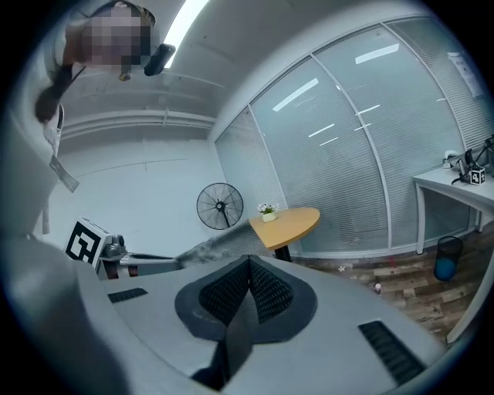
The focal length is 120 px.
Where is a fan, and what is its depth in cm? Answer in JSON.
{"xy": [220, 204], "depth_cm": 190.4}
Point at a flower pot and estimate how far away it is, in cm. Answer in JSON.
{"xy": [270, 217], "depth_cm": 105.9}
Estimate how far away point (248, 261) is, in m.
0.106
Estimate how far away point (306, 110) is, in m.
1.030
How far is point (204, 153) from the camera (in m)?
2.310
